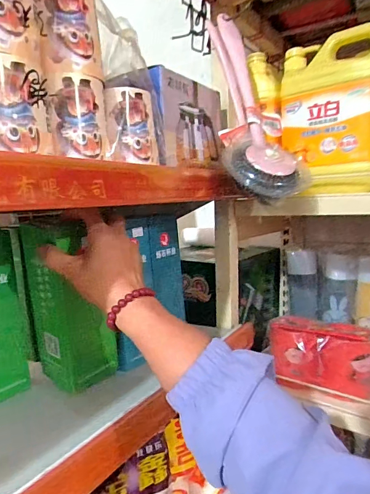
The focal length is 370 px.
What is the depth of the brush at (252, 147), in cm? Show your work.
Opposite edges: (208, 21), (292, 196)
Actual span across the view ≈ 26.4 cm
Apparent span = √((292 − 208)² + (196 − 21)²) = 194 px
Distance from the camera = focal length × actual span ÷ apparent span = 370 × 26.4 ÷ 194 = 50.4 cm
